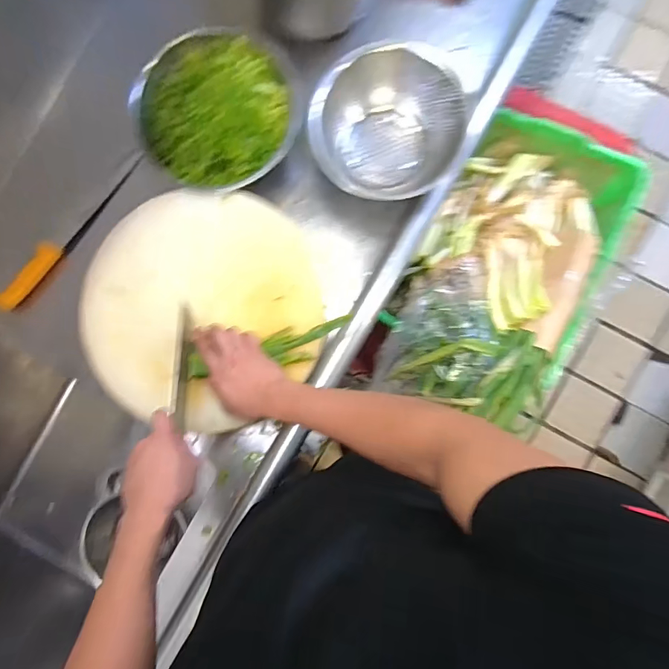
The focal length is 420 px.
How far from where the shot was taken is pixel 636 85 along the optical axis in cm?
164.6

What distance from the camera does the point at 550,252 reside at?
0.844 m

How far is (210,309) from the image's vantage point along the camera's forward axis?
619 mm

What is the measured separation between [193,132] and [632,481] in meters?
1.563

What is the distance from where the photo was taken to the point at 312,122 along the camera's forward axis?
66.4 cm

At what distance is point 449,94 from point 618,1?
1.477 meters

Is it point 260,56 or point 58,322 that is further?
point 58,322

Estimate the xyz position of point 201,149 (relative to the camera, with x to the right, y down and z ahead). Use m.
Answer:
(-0.204, -0.266, 0.657)

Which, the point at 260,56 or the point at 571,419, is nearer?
the point at 260,56

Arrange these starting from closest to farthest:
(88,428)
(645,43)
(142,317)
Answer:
1. (142,317)
2. (88,428)
3. (645,43)

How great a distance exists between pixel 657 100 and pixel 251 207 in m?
1.760

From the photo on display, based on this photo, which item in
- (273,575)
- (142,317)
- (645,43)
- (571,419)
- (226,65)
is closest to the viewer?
(273,575)

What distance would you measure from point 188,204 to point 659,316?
1556mm

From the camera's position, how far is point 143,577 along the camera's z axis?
38.6 cm

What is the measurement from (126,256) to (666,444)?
158.7cm

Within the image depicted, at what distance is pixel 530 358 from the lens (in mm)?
749

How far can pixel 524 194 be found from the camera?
897 mm

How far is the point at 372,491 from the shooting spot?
39.4 centimetres

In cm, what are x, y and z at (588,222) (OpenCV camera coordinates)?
(48.0, -20.0, 88.4)

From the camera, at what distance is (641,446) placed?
139.2 cm

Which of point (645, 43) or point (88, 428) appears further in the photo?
point (645, 43)

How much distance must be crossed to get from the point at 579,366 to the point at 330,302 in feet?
3.775

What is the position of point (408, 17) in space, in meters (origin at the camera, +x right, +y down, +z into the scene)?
(0.117, -0.518, 0.804)
